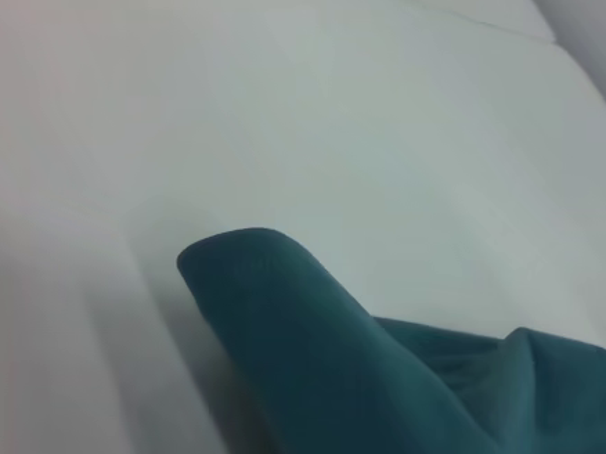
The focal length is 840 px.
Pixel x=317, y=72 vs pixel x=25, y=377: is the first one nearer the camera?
No

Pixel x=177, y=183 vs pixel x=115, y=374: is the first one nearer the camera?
No

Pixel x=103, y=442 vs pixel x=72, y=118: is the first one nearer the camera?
Yes

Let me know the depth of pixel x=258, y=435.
27.0 cm

